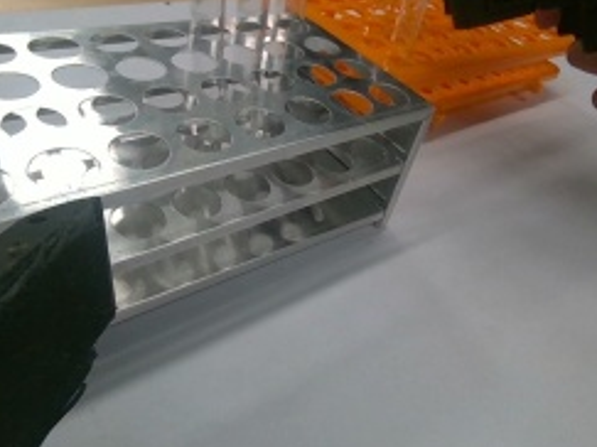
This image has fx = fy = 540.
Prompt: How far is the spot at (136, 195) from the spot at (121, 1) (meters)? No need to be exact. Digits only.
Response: 0.37

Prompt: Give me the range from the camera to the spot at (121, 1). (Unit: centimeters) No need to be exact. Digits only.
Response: 47

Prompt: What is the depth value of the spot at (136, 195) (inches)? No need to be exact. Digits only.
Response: 6

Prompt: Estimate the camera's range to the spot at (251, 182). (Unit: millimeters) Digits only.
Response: 201

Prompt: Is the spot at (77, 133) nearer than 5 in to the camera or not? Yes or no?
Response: No.

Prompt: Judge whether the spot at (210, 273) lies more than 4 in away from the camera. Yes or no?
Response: Yes.

